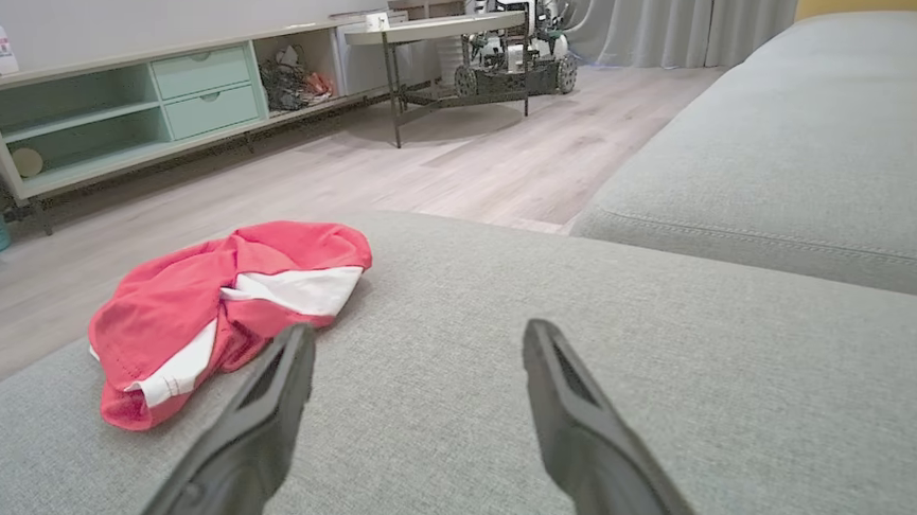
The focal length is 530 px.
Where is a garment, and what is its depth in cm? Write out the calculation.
Location: (199, 306)
Endpoints: (104, 371), (349, 227)
Size in the image = sqrt((349 - 104)^2 + (371 - 227)^2) = 284 px
Physical size: about 19.7 cm
Distance = focal length * physical size / size in the image = 530 * 19.7 / 284 = 36.8 cm
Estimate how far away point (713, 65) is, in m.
3.046
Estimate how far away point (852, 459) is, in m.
0.215
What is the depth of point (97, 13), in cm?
206.8
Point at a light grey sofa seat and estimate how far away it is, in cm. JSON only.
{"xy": [859, 415], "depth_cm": 23.6}
